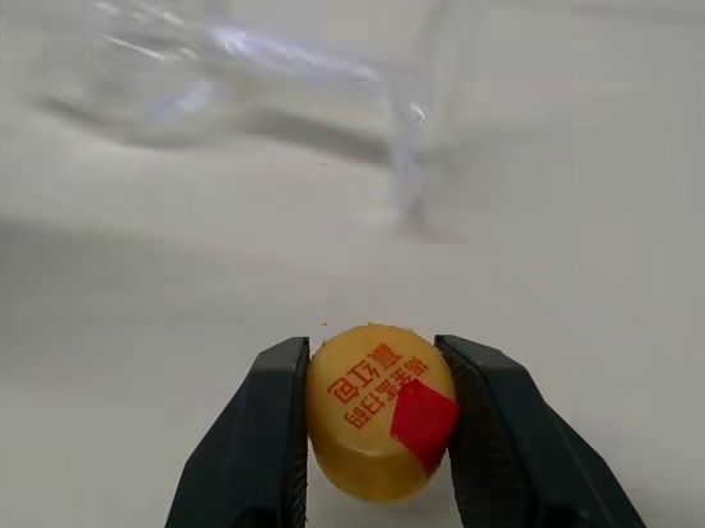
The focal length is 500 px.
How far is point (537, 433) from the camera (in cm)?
6.6
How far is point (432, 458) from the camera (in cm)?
7.9
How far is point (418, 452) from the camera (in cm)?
7.7
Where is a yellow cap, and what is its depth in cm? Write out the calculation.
Pixel: (359, 372)
Endpoints: (381, 325), (381, 500)
Apparent span = 500 − 325 = 175 px
Actual span ≈ 3.0 cm
Depth = focal length × actual span / apparent span = 500 × 3.0 / 175 = 8.6 cm
